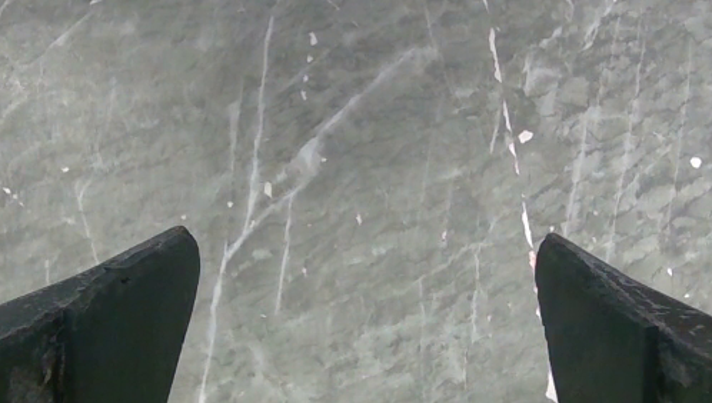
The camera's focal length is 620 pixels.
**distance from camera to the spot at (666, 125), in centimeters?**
35.8 cm

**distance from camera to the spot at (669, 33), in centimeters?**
36.2 cm

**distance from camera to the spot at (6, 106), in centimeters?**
29.7 cm

